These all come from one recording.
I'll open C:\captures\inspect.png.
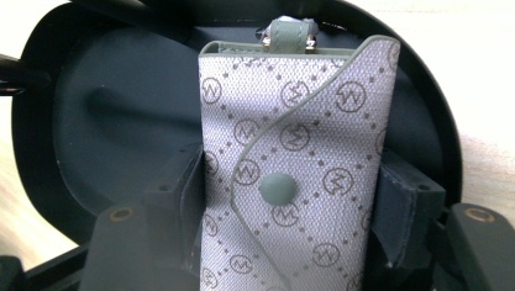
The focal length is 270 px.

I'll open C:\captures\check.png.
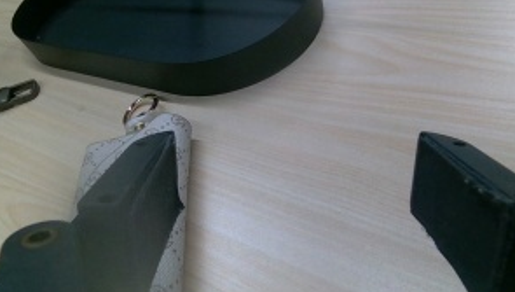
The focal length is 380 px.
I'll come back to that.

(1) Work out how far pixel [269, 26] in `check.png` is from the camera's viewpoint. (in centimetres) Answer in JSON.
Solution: {"answer_cm": 27.9}
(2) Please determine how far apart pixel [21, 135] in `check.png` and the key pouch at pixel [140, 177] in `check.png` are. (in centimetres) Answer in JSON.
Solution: {"answer_cm": 24.7}
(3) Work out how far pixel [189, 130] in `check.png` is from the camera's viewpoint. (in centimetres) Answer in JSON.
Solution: {"answer_cm": 22.1}
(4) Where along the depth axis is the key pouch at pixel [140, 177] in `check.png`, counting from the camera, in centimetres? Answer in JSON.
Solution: {"answer_cm": 8.1}
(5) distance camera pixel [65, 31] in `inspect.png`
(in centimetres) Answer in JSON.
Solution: {"answer_cm": 20.3}
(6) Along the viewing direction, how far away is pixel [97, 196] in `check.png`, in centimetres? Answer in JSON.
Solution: {"answer_cm": 7.3}
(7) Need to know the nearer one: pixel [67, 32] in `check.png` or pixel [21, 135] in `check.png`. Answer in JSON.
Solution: {"answer": "pixel [21, 135] in `check.png`"}
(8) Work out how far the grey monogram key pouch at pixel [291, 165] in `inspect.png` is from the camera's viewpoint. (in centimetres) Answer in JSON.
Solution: {"answer_cm": 7.5}
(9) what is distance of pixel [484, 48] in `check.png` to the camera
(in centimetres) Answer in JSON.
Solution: {"answer_cm": 21.6}
